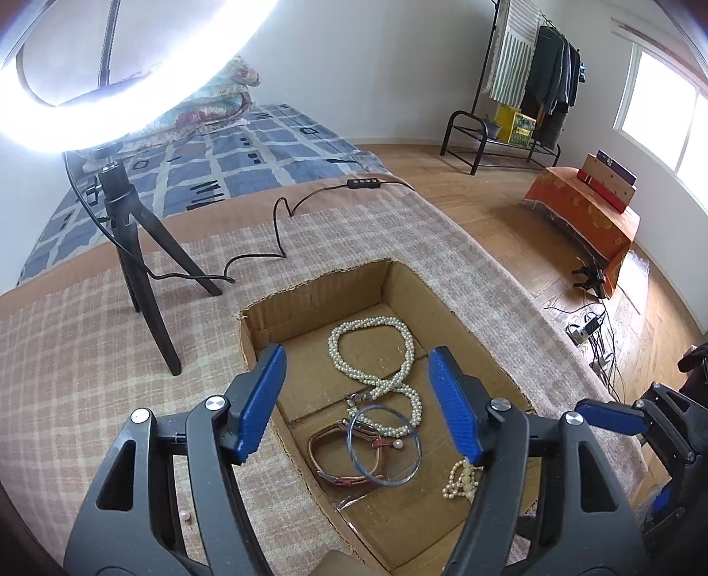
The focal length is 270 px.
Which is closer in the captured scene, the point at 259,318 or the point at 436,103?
the point at 259,318

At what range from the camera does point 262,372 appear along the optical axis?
0.289 feet

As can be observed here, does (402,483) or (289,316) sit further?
(289,316)

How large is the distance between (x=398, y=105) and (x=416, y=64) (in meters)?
0.341

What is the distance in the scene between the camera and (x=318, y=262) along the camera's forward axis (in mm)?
355

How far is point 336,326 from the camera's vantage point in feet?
0.907

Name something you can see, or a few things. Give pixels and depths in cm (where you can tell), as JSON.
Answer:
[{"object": "black tripod", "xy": [133, 267], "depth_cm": 17.2}, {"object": "brown strap watch", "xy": [343, 460], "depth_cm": 18.8}, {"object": "cardboard box", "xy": [318, 288], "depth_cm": 24.7}, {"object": "loose pearl", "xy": [186, 516]}, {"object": "clear blue bangle", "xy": [384, 445]}, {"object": "long pearl necklace", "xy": [371, 351]}]

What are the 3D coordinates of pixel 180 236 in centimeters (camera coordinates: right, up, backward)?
(-27.1, 6.8, -35.7)

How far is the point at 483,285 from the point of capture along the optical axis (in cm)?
35.6

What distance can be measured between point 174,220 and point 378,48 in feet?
5.232

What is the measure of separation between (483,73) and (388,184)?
1.486 m

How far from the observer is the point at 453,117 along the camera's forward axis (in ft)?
4.989

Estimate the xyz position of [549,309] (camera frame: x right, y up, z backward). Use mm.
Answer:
(721, -108, -822)

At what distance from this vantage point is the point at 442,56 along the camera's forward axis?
1365 mm

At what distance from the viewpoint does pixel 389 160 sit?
1.530 meters

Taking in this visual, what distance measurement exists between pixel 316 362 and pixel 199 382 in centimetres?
12.0

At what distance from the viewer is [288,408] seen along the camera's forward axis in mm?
211

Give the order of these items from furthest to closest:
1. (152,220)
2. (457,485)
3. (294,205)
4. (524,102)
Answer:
1. (524,102)
2. (294,205)
3. (152,220)
4. (457,485)
